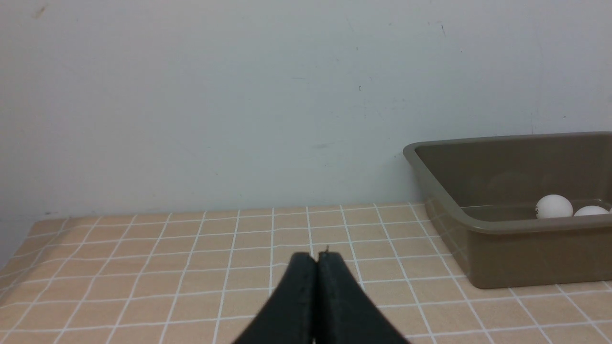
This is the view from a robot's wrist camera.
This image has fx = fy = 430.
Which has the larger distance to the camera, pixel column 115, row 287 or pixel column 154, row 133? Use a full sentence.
Of the pair pixel column 115, row 287 and pixel column 154, row 133, the one farther out is pixel column 154, row 133.
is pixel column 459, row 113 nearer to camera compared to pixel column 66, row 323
No.
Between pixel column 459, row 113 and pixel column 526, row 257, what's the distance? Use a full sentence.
The estimated distance from pixel column 526, row 257 to pixel column 459, row 113 is 8.7 inches.
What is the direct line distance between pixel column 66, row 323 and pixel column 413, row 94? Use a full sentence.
The segment joining pixel column 66, row 323 and pixel column 413, row 94 has a length of 18.1 inches.
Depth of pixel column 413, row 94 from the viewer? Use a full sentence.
Seen from the camera, pixel column 413, row 94 lies at a depth of 21.8 inches.
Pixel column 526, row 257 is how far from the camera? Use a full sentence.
Pixel column 526, row 257 sits 16.3 inches from the camera.
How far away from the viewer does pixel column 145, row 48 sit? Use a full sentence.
The camera depth at pixel column 145, row 48 is 20.2 inches.
